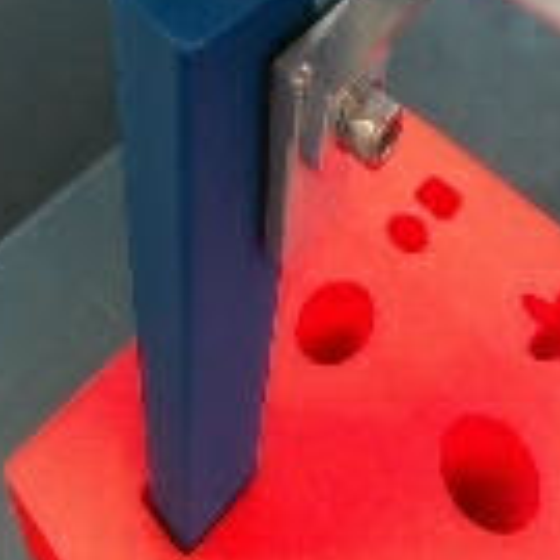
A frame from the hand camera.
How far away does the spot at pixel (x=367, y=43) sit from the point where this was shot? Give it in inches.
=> 4.3
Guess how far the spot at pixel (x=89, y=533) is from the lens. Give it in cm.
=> 20.1
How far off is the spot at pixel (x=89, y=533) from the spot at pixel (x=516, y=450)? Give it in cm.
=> 15.3
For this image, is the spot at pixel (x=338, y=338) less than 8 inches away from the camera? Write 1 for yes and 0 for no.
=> 0
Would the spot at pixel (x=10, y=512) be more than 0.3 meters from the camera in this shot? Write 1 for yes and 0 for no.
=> 0
